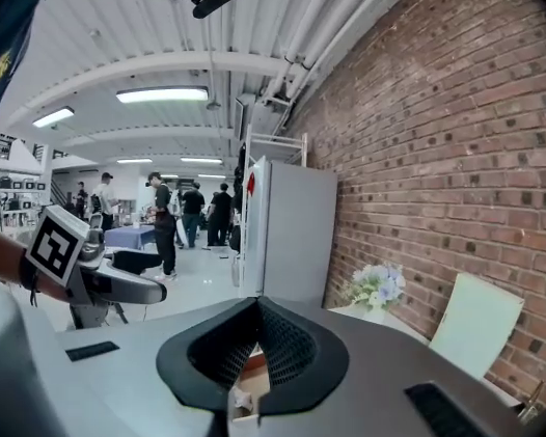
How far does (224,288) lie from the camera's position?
1997 millimetres

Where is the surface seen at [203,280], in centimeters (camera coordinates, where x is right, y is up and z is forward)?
(-102.4, -94.2, 211.9)

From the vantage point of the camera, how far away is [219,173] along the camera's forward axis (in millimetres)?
4113

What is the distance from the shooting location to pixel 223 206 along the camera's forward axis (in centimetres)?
344.8

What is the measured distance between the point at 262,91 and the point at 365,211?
2.080 meters

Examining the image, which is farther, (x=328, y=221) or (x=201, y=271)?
(x=201, y=271)

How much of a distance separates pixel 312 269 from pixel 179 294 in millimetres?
1735

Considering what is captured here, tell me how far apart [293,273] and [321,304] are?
378mm

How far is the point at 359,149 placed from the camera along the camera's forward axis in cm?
88.4

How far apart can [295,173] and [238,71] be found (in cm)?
146.4

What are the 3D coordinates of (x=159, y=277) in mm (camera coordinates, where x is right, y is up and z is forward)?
(-1703, -910, 1938)

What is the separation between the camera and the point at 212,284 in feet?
6.684

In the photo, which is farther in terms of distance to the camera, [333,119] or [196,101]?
[196,101]

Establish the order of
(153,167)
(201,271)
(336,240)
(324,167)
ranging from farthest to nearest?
(153,167)
(201,271)
(324,167)
(336,240)

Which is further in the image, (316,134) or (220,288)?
(220,288)

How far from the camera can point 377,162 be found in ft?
2.481

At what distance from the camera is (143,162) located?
3.598 metres

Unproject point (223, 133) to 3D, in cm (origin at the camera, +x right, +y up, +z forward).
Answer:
(-105.5, 185.7, 302.6)

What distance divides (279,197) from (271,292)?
0.595 meters

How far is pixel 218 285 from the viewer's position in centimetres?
203.1

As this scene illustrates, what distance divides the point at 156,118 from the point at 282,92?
8.593 ft

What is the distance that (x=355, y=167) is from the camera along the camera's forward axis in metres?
0.928

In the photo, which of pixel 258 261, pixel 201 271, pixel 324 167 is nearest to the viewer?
pixel 258 261
